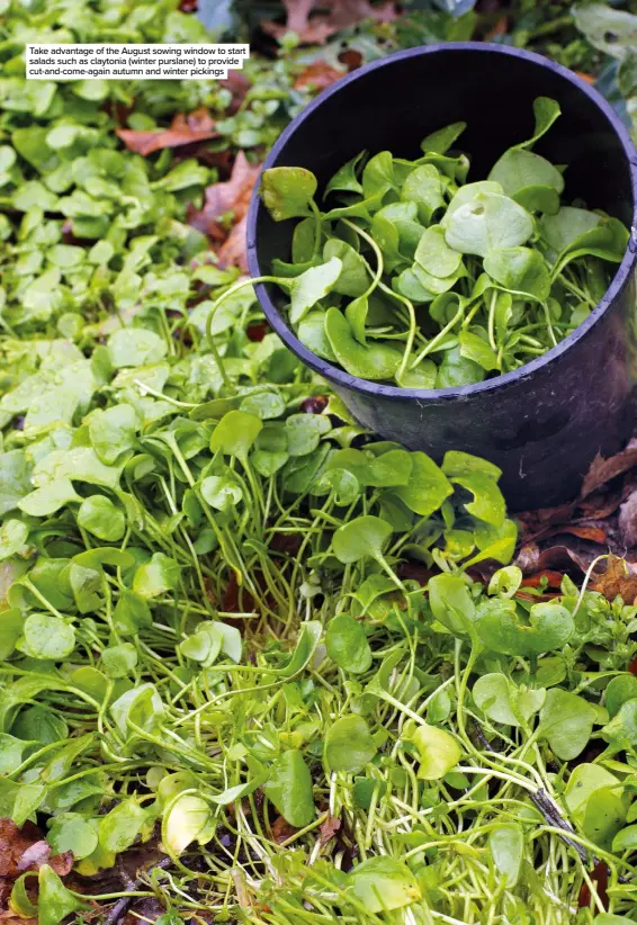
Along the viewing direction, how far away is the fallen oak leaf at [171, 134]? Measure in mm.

roughly 1036mm

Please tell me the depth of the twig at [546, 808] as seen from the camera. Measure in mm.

roughly 659mm

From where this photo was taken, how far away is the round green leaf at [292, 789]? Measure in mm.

roughly 678mm

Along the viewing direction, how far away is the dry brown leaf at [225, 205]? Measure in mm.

roughly 1016mm

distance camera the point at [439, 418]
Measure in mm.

roughly 727mm

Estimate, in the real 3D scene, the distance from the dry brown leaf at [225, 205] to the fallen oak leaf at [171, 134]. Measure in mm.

roughly 72mm

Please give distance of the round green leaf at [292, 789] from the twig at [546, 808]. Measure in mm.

roughly 121mm

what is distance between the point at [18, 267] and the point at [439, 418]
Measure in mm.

roughly 395mm

